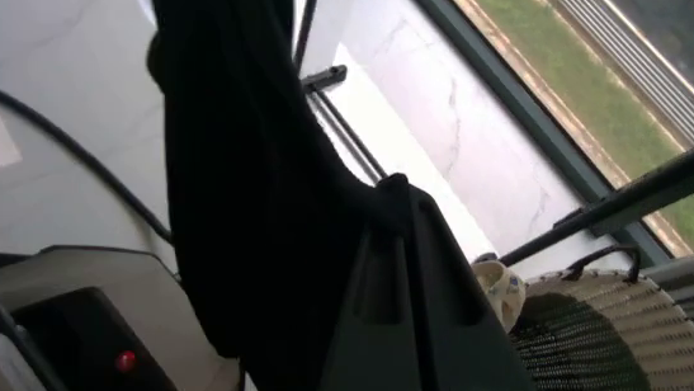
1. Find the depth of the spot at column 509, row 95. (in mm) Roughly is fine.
1396 mm
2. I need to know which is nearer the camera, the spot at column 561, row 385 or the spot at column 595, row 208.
The spot at column 595, row 208
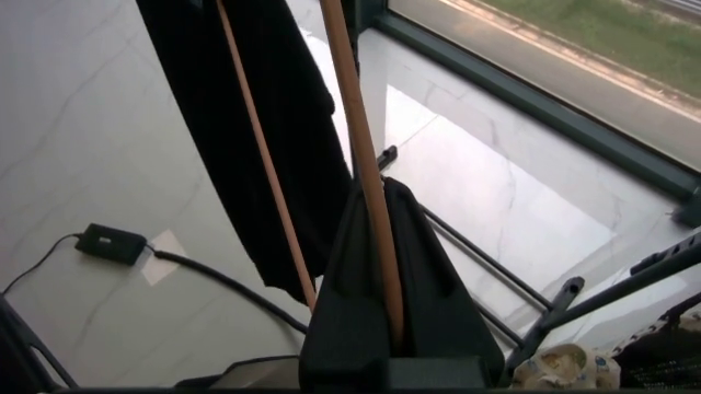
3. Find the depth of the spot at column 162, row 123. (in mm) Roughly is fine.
1394 mm
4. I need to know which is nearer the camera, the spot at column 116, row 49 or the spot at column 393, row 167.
The spot at column 393, row 167
